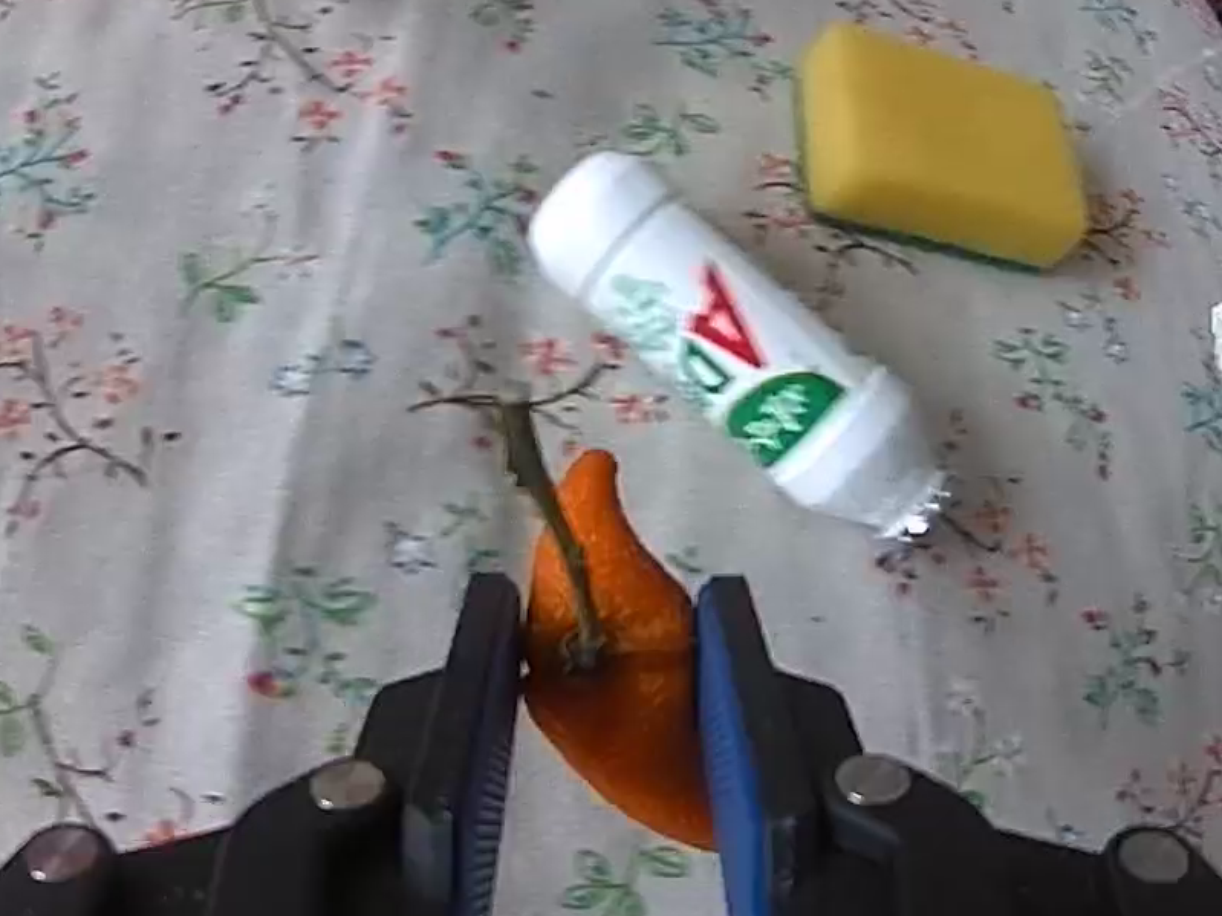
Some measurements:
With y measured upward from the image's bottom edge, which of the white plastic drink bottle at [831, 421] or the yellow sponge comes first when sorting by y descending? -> the yellow sponge
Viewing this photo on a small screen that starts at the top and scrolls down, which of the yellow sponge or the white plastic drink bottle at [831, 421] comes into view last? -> the white plastic drink bottle
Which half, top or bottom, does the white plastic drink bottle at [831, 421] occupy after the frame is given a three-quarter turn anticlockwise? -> bottom
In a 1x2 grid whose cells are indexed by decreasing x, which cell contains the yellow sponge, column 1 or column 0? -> column 0
